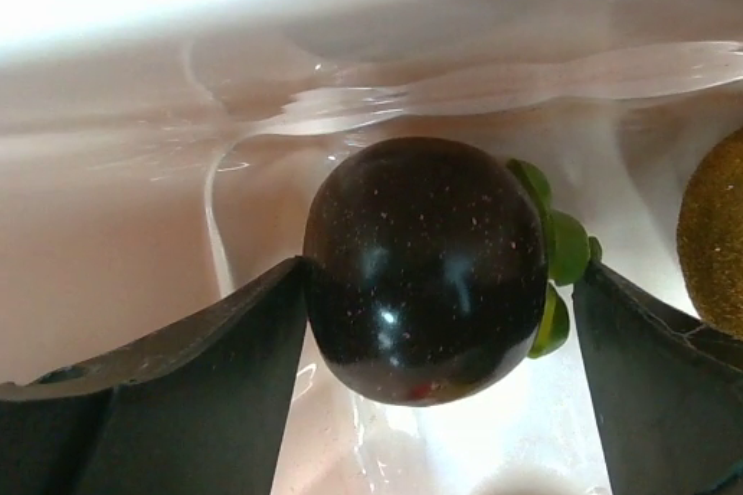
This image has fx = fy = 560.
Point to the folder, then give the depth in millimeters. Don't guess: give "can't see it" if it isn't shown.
can't see it
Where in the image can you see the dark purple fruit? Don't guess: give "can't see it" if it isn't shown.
(x=418, y=266)
